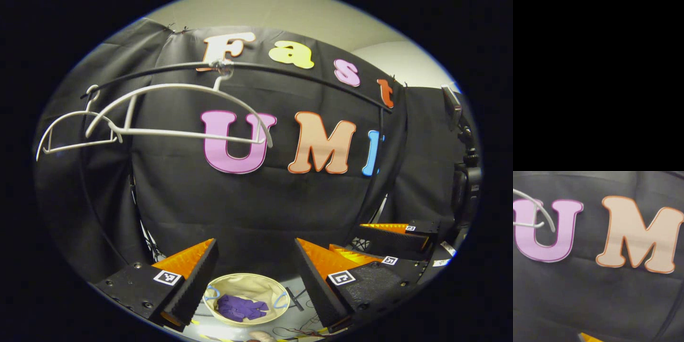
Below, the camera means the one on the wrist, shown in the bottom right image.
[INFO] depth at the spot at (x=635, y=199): 59 cm
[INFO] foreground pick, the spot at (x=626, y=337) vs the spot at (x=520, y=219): The spot at (x=520, y=219)
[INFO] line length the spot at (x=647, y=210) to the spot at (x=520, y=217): 52 cm
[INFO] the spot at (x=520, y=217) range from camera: 59 cm
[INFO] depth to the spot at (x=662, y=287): 65 cm
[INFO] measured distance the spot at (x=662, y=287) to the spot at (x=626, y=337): 32 cm
